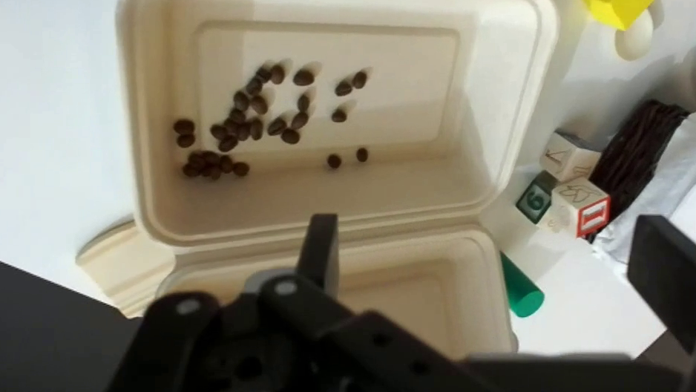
Q1. How far away does point <66, 232> sit from the point where this was shot (m)? Roughly is fine. Leave out the unit.
A1. 0.33

Q2. How far away does point <553, 368> sit from the point where this was shot (m)? Roughly is fine. Leave out the unit.
A2. 0.09

Q3. How far away does point <45, 42> sit from the point where this was shot (m)? Roughly is fine. Leave out the unit.
A3. 0.28

Q4. How far away does point <124, 327> sit from the point where this was shot (m)? Roughly is fine. Leave out the unit.
A4. 0.38

Q5. How far away does point <494, 91> sit from the point where this was shot (m)? Roughly is fine. Leave out the unit.
A5. 0.36

Q6. How far away does point <33, 260> sit from the point where this was shot (m)? Roughly is fine. Leave out the unit.
A6. 0.33

Q7. What's the z-distance of point <565, 337> from the camera (m)? Roughly is fine. Leave out the unit.
A7. 0.60

